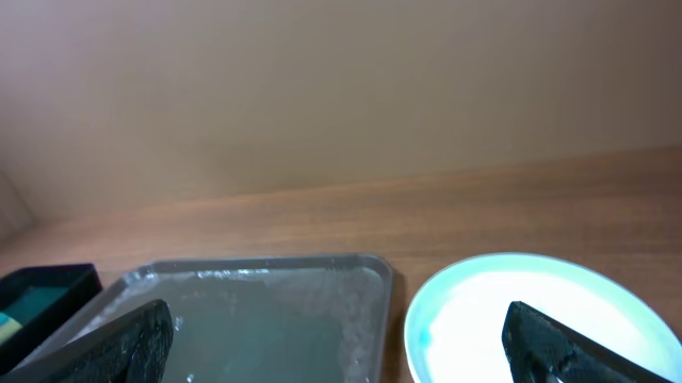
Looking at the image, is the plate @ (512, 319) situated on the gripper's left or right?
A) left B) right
B) right

